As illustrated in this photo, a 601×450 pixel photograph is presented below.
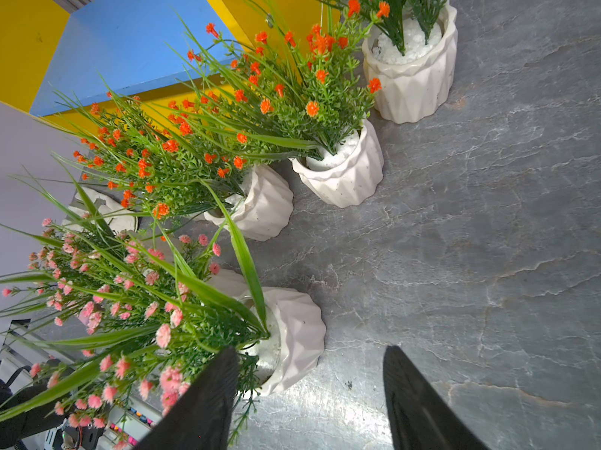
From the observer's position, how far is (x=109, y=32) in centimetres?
37.3

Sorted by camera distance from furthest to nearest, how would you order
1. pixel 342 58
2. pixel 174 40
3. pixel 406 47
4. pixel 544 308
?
1. pixel 174 40
2. pixel 406 47
3. pixel 544 308
4. pixel 342 58

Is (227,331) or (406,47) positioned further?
(406,47)

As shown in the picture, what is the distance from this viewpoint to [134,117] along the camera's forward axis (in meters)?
0.293

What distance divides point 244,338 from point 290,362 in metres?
0.049

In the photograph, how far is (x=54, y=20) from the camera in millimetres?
450

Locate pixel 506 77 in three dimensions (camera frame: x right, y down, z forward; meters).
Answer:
(0.217, -0.145, 0.256)

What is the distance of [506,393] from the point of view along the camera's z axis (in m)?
0.204

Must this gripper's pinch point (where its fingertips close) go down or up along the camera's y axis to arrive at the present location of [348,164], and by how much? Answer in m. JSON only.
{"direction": "up", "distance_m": 0.100}

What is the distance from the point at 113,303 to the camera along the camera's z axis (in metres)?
0.205

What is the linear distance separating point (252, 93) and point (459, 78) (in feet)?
0.801

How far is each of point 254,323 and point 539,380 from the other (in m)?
0.231

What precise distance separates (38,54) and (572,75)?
753 mm

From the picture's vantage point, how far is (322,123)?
0.588 ft

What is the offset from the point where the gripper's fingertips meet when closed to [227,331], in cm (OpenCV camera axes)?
(-5.4, 2.0, 8.2)

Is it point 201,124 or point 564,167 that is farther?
point 564,167

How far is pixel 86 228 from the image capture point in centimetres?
29.7

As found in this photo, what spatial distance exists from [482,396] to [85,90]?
57.4cm

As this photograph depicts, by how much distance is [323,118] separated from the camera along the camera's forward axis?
0.569 feet

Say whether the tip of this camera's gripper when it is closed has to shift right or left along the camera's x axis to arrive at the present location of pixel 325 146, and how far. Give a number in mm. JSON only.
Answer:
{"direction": "right", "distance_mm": 21}

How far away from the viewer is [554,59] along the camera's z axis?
241 mm

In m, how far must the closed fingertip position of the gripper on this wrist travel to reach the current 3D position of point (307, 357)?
0.160

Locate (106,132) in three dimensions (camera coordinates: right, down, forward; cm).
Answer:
(-20.6, -9.2, 27.1)

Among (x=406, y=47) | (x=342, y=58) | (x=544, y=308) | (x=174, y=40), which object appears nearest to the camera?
(x=342, y=58)

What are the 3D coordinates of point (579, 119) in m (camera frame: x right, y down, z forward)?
(0.256, -0.090, 0.222)

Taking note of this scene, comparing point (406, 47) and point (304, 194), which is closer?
point (406, 47)

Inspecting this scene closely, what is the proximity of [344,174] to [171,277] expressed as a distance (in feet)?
0.548
